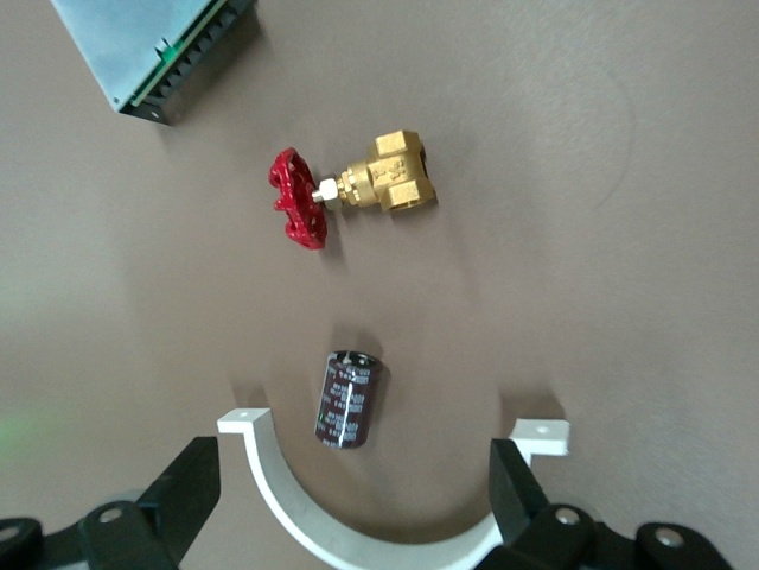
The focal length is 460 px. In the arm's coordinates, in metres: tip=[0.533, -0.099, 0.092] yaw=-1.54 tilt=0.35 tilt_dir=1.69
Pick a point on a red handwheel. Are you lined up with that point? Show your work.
Red handwheel: pixel (304, 209)
Where the gripper would land: (424, 382)
Gap right in the image: about -0.049 m
Gap up in the image: about 0.094 m
Image right, in the arm's axes = (cos(yaw), sin(yaw)) = (cos(-1.54), sin(-1.54)) = (0.031, -1.000)
Image up, in the arm's axes = (-sin(yaw), cos(yaw)) = (1.000, 0.031)
Move = gap right * image right + gap up * image up = -0.049 * (0.031, -1.000) + 0.094 * (1.000, 0.031) = (0.092, 0.052) m
Target = tip + move = (0.533, -0.099) + (0.092, 0.052) = (0.625, -0.047) m
Distance to move = sqrt(0.092^2 + 0.052^2) = 0.106 m
Lined up (within 0.02 m)? 0.106 >= 0.02, so no
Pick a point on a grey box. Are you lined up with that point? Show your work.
Grey box: pixel (155, 49)
Where the gripper would land: (424, 382)
Gap right in the image: about -0.136 m
Gap up in the image: about 0.180 m
Image right, in the arm's axes = (cos(yaw), sin(yaw)) = (cos(-1.54), sin(-1.54)) = (0.031, -1.000)
Image up, in the arm's axes = (-sin(yaw), cos(yaw)) = (1.000, 0.031)
Move = gap right * image right + gap up * image up = -0.136 * (0.031, -1.000) + 0.180 * (1.000, 0.031) = (0.176, 0.142) m
Target = tip + move = (0.533, -0.099) + (0.176, 0.142) = (0.709, 0.043) m
Distance to move = sqrt(0.176^2 + 0.142^2) = 0.226 m
Lined up (within 0.02 m)? 0.226 >= 0.02, so no
